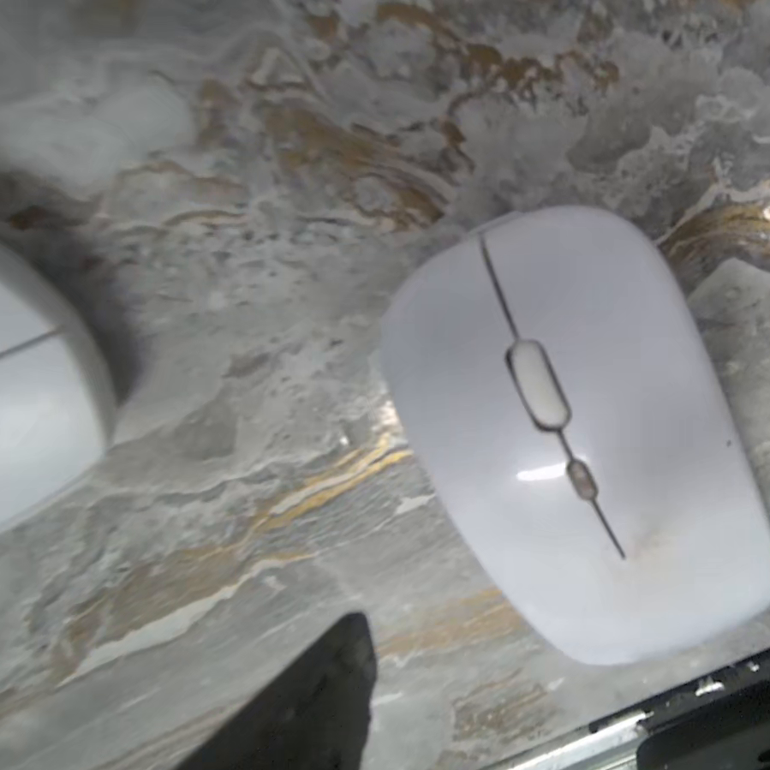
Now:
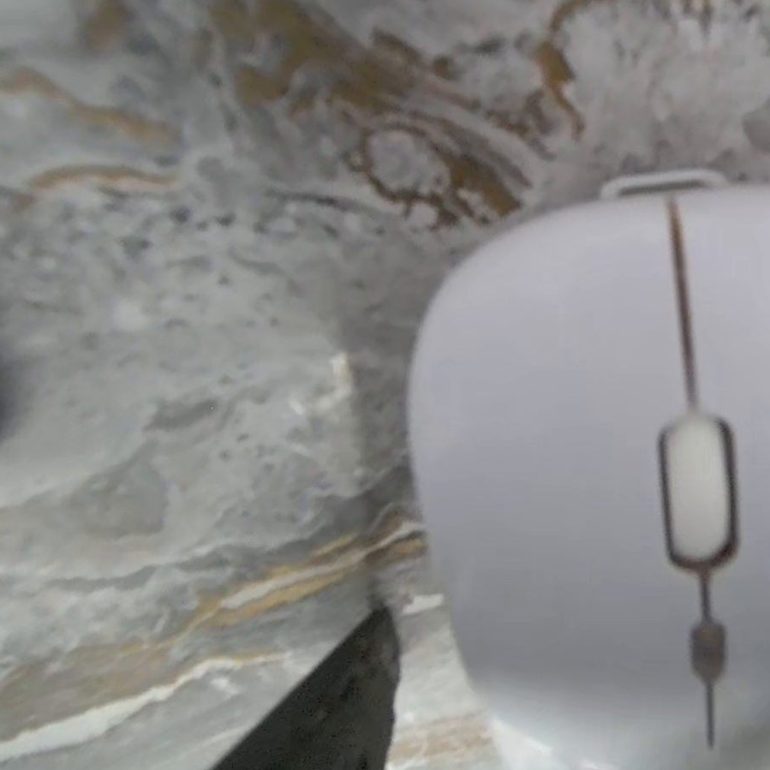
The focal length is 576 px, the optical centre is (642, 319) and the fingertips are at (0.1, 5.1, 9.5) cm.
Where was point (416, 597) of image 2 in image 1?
[404, 499]
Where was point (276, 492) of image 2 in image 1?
[306, 418]
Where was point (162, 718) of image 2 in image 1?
[228, 614]
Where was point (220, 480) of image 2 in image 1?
[270, 412]
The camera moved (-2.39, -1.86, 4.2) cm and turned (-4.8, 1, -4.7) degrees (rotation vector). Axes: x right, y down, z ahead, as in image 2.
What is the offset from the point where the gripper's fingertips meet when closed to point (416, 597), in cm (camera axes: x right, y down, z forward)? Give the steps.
In image 1: (404, 499)
Lens distortion: small
With the camera's turn undone = (404, 499) rotated by (4.8, -1, 4.7) degrees = (385, 428)
Shift in y = 428 − 597 = -169 px
Pixels from centre = 428 − 319 = 109 px
Depth = (focal length × move down − pixels from centre × move ahead) / shift = (576 × (-1.86) − 109 × 4.2) / (-169) = (-1071.36 − 457.8) / (-169) = -1529.16 / (-169) = 9.0 cm
Right of the camera ≈ -3.6 cm
Down from the camera ≈ 4.1 cm
Offset = (right, down, depth) − fingertips = (-3.6, 4.1, 9.0) − (0.1, 5.1, 9.5) = (-3.7, -1.0, -0.5) cm
Between the fingers? maybe
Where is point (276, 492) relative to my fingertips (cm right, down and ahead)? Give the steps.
In image 1: (306, 418)
Lens distortion: small
With the camera's turn undone = (306, 418) rotated by (4.8, -1, 4.7) degrees = (290, 342)
Shift in y = 342 − 492 = -150 px
Pixels from centre = 342 − 319 = 23 px
Depth = (focal length × move down − pixels from centre × move ahead) / shift = (576 × (-1.86) − 23 × 4.2) / (-150) = (-1071.36 − 96.6) / (-150) = -1167.96 / (-150) = 7.8 cm
Right of the camera = (x − centre x) × depth / focal length = (276 − 642) × 7.8 / 576 = -5.0 cm
Down from the camera = (y − centre y) × depth / focal length = (492 − 319) × 7.8 / 576 = 2.3 cm
Offset = (right, down, depth) − fingertips = (-5.0, 2.3, 7.8) − (0.1, 5.1, 9.5) = (-5.1, -2.8, -1.7) cm
Between the fingers? no
